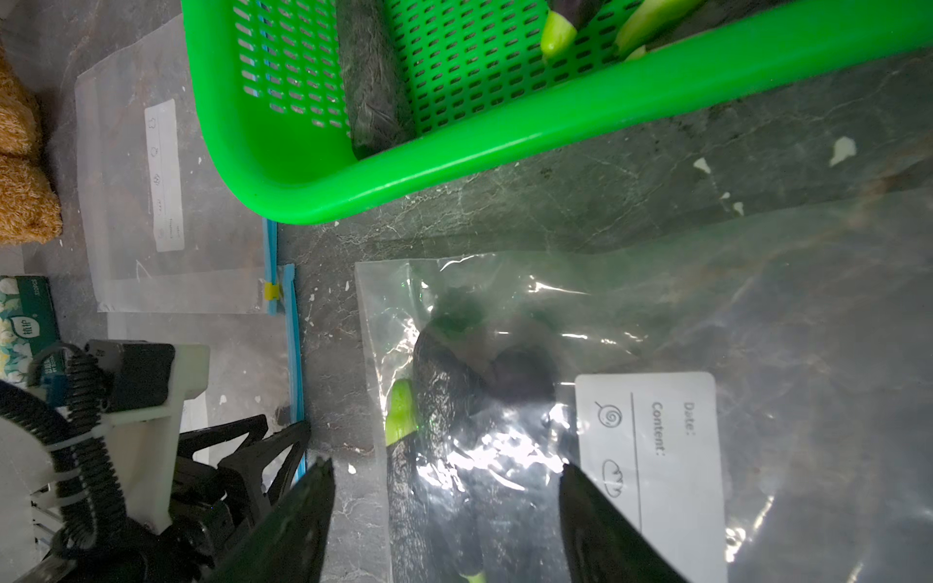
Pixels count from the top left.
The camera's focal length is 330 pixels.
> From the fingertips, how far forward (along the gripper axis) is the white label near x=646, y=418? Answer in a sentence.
Ignoring sideways offset, the white label near x=646, y=418 is ahead of the fingertips along the gripper's axis by 4.1 centimeters.
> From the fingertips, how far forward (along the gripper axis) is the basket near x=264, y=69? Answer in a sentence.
Ignoring sideways offset, the basket near x=264, y=69 is ahead of the fingertips along the gripper's axis by 13.3 centimeters.
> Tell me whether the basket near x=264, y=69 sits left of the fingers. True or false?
True
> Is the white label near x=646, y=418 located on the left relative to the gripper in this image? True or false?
False
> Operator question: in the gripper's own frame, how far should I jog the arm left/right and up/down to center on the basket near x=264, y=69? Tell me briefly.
It's 9.6 centimeters to the left and 10.8 centimeters up.
